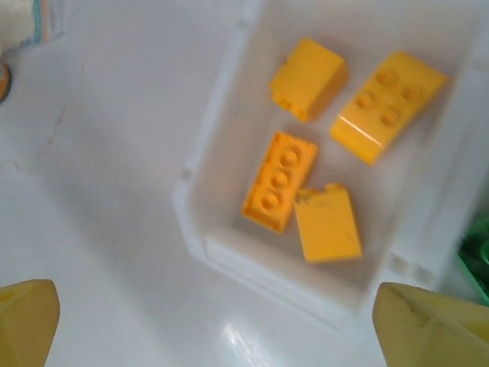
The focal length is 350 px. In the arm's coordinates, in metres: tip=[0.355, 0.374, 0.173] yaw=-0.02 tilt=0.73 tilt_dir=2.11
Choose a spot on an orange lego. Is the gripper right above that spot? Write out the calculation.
Orange lego: at (290, 156)
Going straight down, the gripper lands at: (303, 257)
Offset right in the picture ≈ -0.011 m
Offset up in the picture ≈ 0.066 m
Picture right, in the arm's axes = (cos(yaw), sin(yaw)) = (cos(-0.02), sin(-0.02)) = (1.000, -0.020)
Picture up, in the arm's axes = (-sin(yaw), cos(yaw)) = (0.020, 1.000)
Move = offset right × picture right + offset up × picture up = -0.011 × (1.000, -0.020) + 0.066 × (0.020, 1.000) = (-0.010, 0.066) m
Goal = tip + move = (0.355, 0.374) + (-0.010, 0.066) = (0.345, 0.440) m
Length of the move = √((-0.010)² + 0.066²) = 0.067 m
Lined up (within 0.02 m)? 0.067 ≥ 0.02, so no
